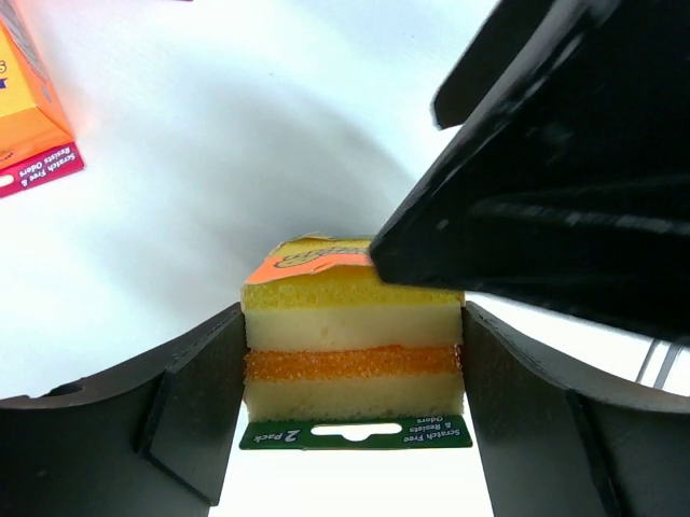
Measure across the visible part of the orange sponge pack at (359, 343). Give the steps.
Actual size ≈ 6.8 cm
Opposite edges: (247, 343), (460, 343)
Size in the image = 460 - 247 = 213 px
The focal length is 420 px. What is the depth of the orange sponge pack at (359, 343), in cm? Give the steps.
Depth = focal length * actual size / size in the image = 420 * 6.8 / 213 = 13.4 cm
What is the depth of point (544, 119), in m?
0.066
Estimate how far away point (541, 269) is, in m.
0.086
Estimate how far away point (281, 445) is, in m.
0.125
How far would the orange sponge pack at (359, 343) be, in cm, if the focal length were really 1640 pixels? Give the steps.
Depth = focal length * actual size / size in the image = 1640 * 6.8 / 213 = 52.4 cm
